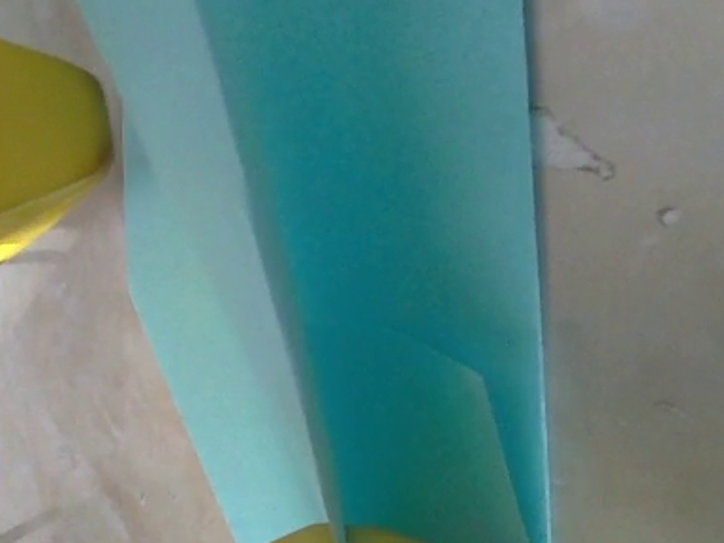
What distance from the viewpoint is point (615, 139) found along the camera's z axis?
70 millimetres

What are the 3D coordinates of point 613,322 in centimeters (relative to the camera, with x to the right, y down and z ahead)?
(2.4, 0.5, 7.1)

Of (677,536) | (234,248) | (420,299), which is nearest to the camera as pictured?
(677,536)

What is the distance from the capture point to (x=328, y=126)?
0.095 metres

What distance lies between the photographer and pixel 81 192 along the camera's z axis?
10.6 cm

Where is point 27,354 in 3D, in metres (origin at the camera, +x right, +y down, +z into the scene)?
(-0.102, 0.025, 0.221)

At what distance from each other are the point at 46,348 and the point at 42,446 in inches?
1.26

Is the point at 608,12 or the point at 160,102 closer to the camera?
the point at 608,12

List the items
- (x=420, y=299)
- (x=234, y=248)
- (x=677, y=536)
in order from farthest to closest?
(x=234, y=248) → (x=420, y=299) → (x=677, y=536)

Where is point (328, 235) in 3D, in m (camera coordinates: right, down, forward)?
(-0.005, -0.005, 0.098)

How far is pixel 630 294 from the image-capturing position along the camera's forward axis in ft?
0.230

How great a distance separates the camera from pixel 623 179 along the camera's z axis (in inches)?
2.75

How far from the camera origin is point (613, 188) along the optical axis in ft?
0.232

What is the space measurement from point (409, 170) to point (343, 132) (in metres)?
0.012

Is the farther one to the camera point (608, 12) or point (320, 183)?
point (320, 183)

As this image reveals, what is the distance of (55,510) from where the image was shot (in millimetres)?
209

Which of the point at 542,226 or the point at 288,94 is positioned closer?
the point at 542,226

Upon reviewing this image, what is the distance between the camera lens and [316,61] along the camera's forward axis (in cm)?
9.5

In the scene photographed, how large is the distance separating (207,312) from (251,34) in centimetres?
5.2

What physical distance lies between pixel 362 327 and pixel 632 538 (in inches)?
1.57

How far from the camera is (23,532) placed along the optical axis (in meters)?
0.237

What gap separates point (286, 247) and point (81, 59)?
9.7 cm
